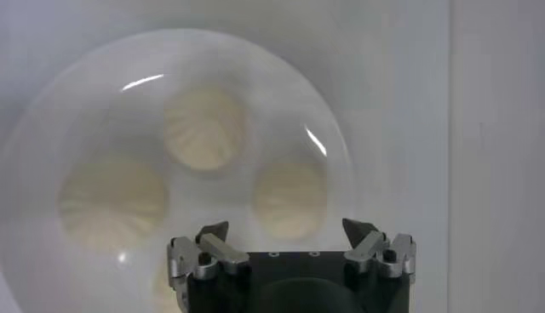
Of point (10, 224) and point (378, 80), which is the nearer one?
point (10, 224)

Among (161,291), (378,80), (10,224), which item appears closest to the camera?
(10,224)

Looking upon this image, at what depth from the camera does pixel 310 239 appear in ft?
1.005

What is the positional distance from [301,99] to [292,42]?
69mm

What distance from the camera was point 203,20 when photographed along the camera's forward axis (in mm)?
279

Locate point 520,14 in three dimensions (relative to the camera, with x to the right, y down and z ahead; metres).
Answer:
(0.366, -0.220, 0.414)

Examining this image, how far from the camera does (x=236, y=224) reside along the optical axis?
0.922 feet

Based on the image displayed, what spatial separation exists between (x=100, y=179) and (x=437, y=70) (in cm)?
42.2

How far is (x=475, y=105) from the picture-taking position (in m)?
0.391

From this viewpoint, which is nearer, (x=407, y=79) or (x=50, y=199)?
(x=50, y=199)

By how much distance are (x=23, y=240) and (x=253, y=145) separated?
0.663 ft

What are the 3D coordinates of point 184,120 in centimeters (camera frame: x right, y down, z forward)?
(-8.5, -3.9, 26.3)

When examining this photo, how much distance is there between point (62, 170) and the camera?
227 millimetres

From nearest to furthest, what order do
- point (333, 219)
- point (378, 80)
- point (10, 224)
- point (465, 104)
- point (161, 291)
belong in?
point (10, 224) → point (161, 291) → point (333, 219) → point (378, 80) → point (465, 104)

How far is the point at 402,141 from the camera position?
1.175 ft

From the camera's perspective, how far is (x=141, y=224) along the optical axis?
0.818ft

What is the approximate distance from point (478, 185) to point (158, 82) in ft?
1.401

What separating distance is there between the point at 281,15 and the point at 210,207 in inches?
8.64

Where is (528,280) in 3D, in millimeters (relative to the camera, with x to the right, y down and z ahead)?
(379, 177, 416)

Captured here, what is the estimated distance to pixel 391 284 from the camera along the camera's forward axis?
14.1 centimetres

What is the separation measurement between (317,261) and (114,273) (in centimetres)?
19.0

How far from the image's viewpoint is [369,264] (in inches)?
5.99

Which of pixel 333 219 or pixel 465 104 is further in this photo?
pixel 465 104
